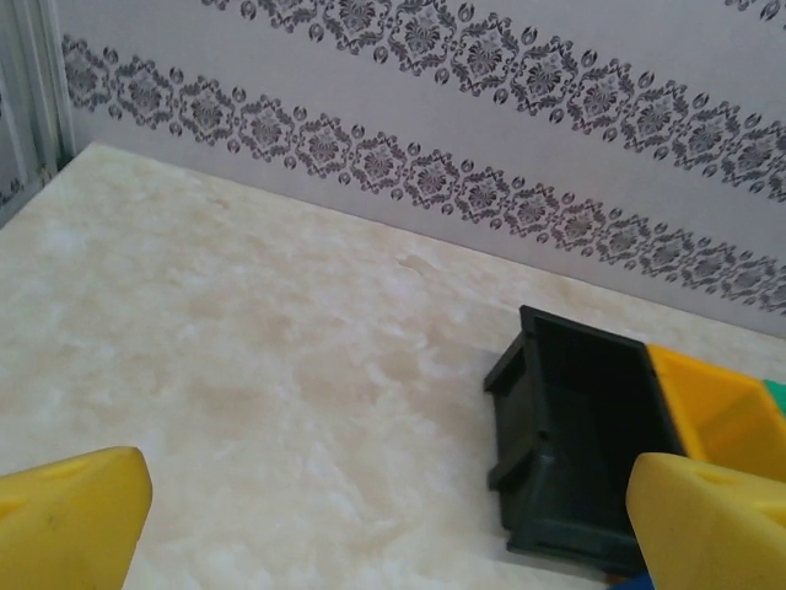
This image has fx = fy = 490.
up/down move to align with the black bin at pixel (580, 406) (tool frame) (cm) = 21.6 down
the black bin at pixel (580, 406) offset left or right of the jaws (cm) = 18.0 right
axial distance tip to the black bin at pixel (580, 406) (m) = 0.293
